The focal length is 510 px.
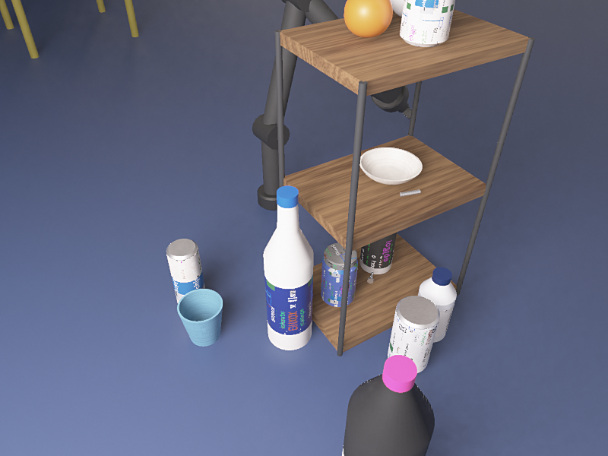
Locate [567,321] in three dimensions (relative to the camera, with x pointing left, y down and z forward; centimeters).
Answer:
(-47.3, 16.7, 91.1)

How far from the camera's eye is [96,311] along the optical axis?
3.018 feet

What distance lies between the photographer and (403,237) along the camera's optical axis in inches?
42.72

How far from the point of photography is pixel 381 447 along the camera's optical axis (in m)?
0.484

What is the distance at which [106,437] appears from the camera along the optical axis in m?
0.738

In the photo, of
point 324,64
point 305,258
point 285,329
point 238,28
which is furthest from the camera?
point 238,28

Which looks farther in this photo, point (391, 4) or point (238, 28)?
point (238, 28)

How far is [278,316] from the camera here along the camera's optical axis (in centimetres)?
80.8

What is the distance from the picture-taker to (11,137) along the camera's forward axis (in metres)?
1.395

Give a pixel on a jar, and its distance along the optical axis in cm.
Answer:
(336, 275), 85.4 cm

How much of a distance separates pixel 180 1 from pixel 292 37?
77.95 inches

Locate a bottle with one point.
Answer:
(289, 277)

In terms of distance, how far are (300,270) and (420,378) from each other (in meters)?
0.273

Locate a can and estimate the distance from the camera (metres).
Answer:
(185, 267), 0.850 metres

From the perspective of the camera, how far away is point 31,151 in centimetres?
134.1

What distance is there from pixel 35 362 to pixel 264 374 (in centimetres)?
37.8

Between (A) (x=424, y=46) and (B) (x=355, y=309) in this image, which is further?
(B) (x=355, y=309)

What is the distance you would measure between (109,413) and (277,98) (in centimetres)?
53.3

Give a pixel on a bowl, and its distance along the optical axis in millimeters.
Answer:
(391, 165), 838 millimeters

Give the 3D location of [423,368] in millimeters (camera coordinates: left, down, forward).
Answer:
(-194, 227, 821)

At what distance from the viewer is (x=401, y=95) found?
41.95 inches
